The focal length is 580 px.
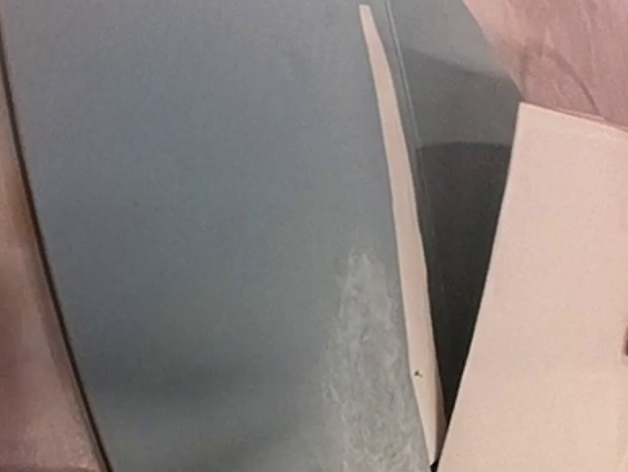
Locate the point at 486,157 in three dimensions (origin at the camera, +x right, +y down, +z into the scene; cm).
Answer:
(6.0, -2.7, 19.3)

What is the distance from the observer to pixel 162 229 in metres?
0.103

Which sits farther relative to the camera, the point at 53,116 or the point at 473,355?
the point at 473,355

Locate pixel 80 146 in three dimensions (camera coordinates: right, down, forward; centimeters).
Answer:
(-4.0, -1.5, 9.3)

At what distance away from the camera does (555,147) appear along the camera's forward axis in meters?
0.138

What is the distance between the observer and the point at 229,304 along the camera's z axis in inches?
4.44

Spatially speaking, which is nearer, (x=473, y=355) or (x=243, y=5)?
(x=243, y=5)

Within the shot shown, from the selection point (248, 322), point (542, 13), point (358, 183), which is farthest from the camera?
point (542, 13)

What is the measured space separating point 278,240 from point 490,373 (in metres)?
0.078

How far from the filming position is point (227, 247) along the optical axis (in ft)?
0.372

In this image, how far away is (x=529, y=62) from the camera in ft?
0.757

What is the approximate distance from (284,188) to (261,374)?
0.131ft

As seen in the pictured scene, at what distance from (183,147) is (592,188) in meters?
0.105

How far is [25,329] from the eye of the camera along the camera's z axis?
84 mm

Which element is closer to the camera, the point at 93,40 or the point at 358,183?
the point at 93,40

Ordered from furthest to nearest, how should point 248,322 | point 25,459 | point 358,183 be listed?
1. point 358,183
2. point 248,322
3. point 25,459

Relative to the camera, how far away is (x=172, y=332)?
10.4 centimetres

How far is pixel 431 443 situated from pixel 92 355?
10.8 centimetres

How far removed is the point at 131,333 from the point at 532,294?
10.7 cm

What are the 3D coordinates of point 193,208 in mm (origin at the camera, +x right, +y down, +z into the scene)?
(-23, -5, 108)

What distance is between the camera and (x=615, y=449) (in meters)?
0.183

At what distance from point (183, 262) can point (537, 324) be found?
4.06 inches

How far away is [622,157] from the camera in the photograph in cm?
13.9
